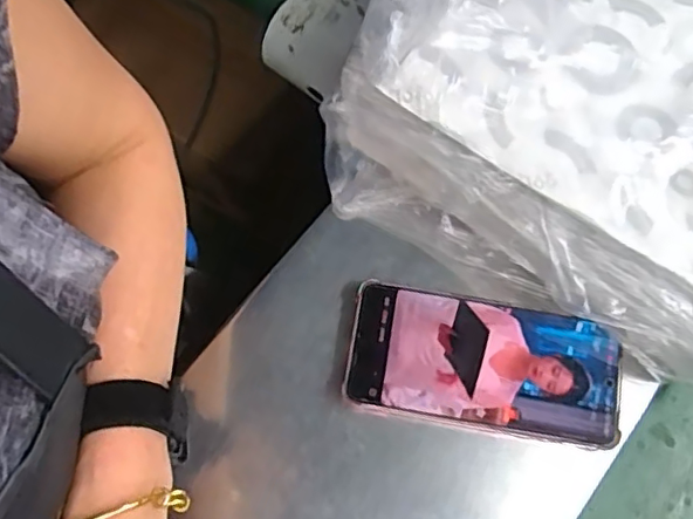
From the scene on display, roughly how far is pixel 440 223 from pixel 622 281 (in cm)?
11.6

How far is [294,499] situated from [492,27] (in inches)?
11.35

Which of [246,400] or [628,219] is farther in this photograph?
[246,400]

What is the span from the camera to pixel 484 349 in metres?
0.396

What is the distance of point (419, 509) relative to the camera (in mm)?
376

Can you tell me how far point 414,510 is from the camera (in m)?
0.376

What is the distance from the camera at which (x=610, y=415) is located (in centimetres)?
38.4

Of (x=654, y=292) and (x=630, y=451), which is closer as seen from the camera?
(x=654, y=292)

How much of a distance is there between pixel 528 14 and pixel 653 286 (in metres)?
0.164

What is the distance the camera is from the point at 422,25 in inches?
14.70

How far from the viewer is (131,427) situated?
284 millimetres

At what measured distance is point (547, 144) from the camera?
0.372 m

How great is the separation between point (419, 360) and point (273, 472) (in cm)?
10.8

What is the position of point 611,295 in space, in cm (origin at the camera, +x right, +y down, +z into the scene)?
(15.0, 2.1, 36.9)

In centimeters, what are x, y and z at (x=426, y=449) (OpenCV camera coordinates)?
(4.8, 11.3, 38.9)

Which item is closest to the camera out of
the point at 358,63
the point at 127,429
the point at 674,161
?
the point at 127,429

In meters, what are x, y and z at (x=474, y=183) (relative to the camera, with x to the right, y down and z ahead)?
(0.074, -0.044, 0.380)

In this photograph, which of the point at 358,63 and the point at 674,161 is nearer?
the point at 674,161

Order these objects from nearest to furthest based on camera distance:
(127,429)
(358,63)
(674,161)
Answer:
1. (127,429)
2. (674,161)
3. (358,63)

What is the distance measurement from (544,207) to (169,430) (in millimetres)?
231

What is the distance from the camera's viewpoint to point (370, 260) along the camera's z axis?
1.390 feet

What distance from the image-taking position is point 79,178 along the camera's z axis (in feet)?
1.047

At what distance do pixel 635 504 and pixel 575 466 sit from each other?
0.170 ft
